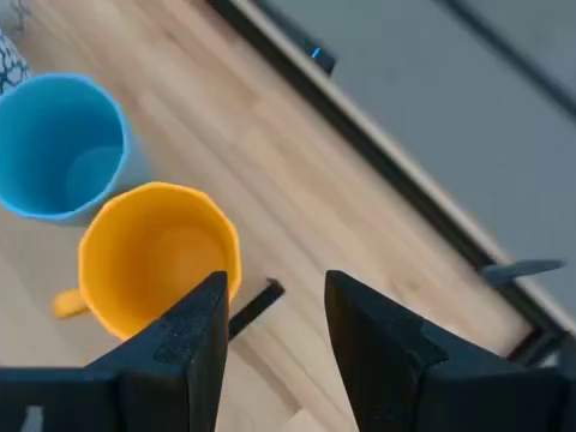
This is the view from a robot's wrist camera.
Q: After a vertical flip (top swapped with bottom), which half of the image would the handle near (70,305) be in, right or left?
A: Left
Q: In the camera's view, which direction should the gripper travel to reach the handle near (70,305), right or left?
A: Left
